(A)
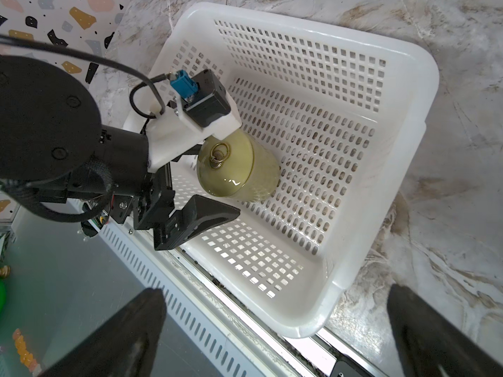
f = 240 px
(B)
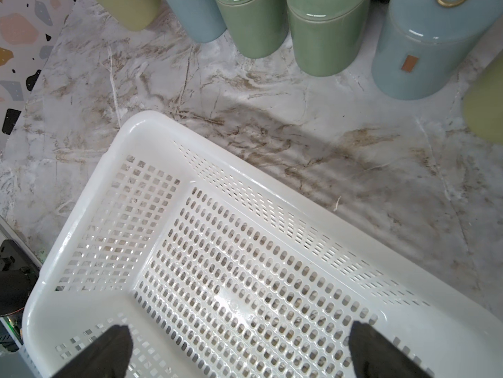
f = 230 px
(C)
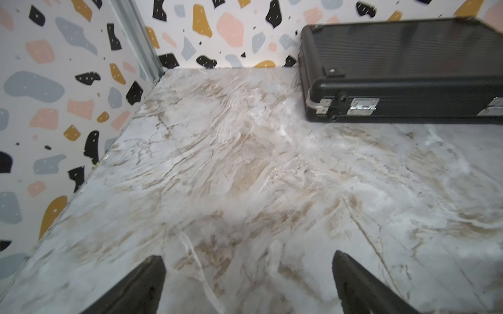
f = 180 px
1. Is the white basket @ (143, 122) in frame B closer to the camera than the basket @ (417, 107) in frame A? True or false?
false
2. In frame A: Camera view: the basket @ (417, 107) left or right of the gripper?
right
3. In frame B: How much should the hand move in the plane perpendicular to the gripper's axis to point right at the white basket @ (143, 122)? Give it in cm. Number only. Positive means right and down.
(-10.0, -5.1)
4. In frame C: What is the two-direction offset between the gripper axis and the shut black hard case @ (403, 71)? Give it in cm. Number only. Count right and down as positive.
(+19.8, -8.5)
